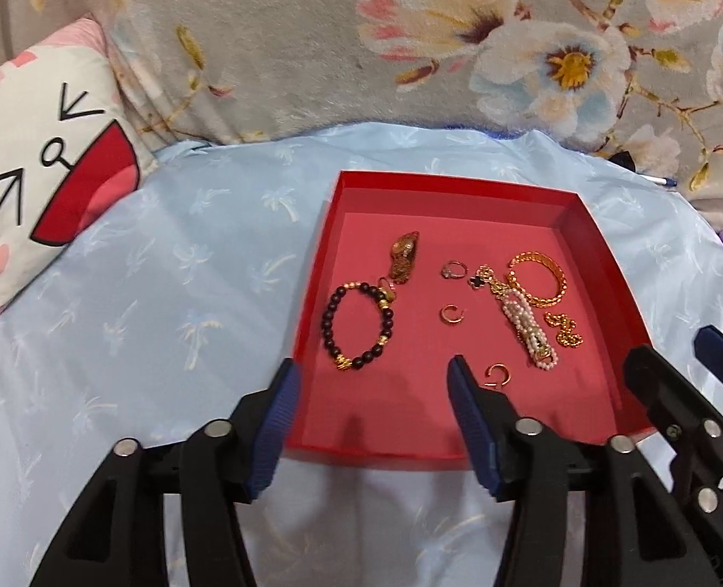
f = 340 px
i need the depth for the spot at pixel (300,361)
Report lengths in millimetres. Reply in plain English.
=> About 187 mm.
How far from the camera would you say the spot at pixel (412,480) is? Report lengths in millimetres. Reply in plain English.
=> 174 mm or so.
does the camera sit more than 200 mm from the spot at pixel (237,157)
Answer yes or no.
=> yes
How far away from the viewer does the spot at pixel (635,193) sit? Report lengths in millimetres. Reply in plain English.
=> It's 313 mm away.
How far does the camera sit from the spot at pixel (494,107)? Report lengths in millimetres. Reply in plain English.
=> Looks like 361 mm.
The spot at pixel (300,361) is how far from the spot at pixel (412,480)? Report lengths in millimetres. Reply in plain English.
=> It comes to 97 mm.
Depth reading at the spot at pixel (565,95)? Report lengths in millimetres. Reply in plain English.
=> It's about 315 mm away.
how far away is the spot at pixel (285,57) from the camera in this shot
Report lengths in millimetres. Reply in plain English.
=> Looks like 324 mm.
